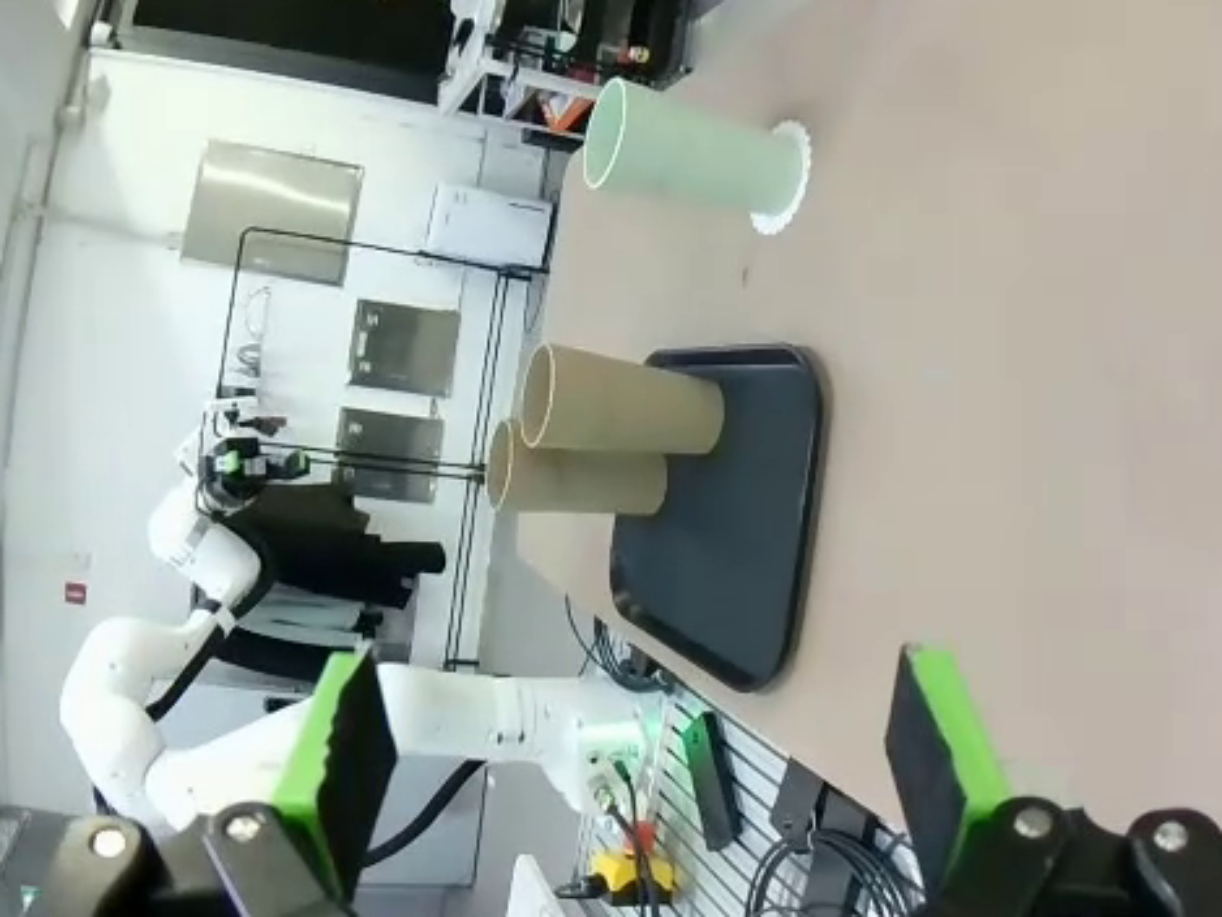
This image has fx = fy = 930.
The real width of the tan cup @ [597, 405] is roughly 0.072 m.
